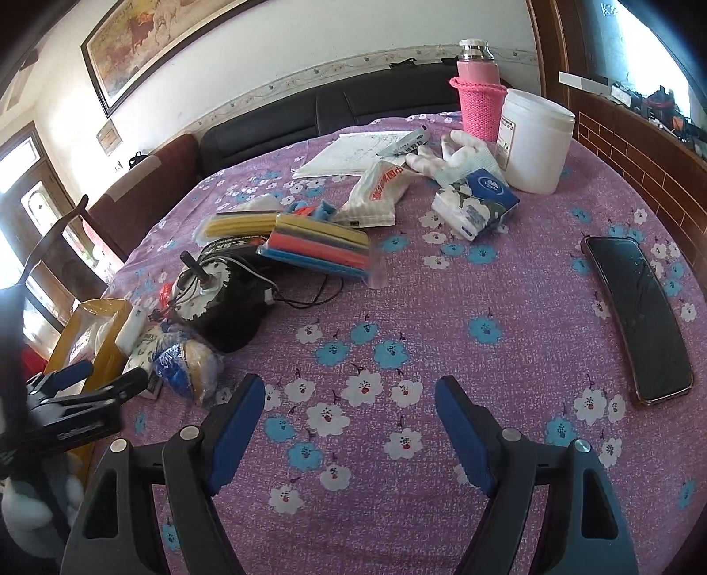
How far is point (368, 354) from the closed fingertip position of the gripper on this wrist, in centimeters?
4.8

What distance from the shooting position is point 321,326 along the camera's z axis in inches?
7.86

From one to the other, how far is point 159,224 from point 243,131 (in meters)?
1.136

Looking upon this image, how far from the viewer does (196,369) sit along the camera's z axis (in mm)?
166

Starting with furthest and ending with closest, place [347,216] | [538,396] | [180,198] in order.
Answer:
[180,198]
[347,216]
[538,396]

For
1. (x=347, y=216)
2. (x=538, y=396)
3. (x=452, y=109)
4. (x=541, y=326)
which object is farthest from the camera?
(x=452, y=109)

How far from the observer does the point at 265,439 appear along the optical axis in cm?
15.4

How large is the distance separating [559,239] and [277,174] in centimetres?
46.9

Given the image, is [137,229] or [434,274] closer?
[434,274]

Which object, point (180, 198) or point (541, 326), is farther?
point (180, 198)

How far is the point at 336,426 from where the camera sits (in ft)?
0.491

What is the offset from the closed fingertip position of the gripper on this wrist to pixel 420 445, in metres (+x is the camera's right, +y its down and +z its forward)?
(0.037, 0.040, 0.001)

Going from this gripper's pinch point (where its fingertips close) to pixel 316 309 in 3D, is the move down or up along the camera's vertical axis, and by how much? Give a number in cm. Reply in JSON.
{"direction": "up", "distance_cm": 3.3}

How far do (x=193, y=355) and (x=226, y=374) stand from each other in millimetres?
36

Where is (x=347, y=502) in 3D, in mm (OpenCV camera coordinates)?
(-1, 106, 118)

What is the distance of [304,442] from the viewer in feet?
0.485

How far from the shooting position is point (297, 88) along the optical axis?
121.3 cm

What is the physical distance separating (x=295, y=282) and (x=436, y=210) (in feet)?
0.479

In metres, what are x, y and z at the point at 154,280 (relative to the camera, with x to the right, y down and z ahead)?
(-0.301, -0.039, 0.340)

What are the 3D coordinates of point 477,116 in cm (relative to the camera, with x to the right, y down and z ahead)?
(20.4, -29.9, 31.8)

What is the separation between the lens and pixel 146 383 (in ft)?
0.546

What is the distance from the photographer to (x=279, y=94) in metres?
1.245

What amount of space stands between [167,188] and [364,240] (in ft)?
5.389

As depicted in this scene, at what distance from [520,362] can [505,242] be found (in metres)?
0.115

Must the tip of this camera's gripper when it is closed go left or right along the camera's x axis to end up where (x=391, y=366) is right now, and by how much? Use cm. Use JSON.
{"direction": "right", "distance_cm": 2.5}

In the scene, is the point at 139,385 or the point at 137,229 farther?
the point at 137,229

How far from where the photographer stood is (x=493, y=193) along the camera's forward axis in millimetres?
208
